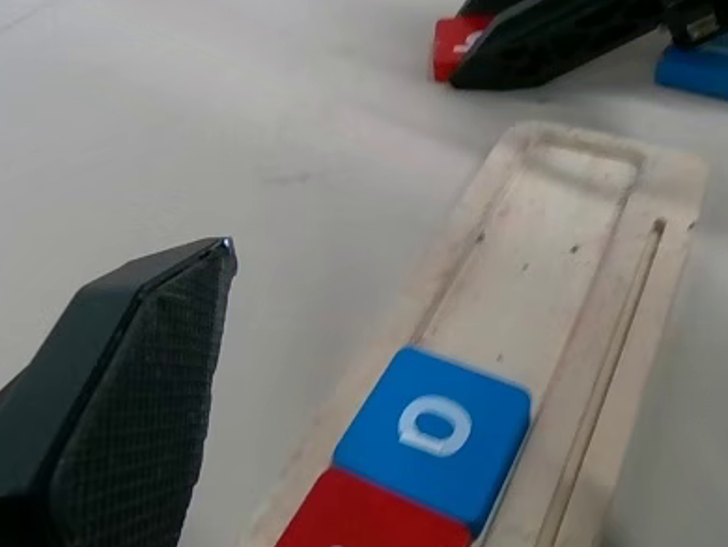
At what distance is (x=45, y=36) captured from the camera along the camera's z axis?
0.313 meters

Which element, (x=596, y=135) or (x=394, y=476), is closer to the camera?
(x=394, y=476)

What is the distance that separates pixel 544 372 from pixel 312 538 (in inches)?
2.40

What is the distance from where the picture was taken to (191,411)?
0.291 ft

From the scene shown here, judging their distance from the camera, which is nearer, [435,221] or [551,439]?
[551,439]

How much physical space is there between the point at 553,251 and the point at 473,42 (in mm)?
94

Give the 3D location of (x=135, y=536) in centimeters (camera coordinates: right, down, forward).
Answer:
(-2.1, 2.5, 7.4)

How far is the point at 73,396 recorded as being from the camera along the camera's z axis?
0.220 ft

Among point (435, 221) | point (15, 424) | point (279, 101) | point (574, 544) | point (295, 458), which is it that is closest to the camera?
point (15, 424)

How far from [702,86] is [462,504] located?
167 millimetres

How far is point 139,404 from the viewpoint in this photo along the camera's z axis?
7.5 cm

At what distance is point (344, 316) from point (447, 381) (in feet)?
0.126

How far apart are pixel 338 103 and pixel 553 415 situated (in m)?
0.140

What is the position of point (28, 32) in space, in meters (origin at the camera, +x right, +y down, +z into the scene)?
(-0.141, -0.102, 0.317)

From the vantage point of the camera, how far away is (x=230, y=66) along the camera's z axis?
27.7 cm

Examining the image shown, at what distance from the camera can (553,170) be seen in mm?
211

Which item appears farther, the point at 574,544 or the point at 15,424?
the point at 574,544

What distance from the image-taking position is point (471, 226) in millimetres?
199

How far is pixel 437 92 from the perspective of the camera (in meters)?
0.249

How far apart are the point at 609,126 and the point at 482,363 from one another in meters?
0.103

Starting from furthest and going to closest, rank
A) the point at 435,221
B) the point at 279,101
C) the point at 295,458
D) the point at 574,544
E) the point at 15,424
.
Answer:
1. the point at 279,101
2. the point at 435,221
3. the point at 295,458
4. the point at 574,544
5. the point at 15,424

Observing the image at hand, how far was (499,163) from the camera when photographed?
216mm

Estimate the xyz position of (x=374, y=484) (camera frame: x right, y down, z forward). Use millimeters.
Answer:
(2, 39, 141)
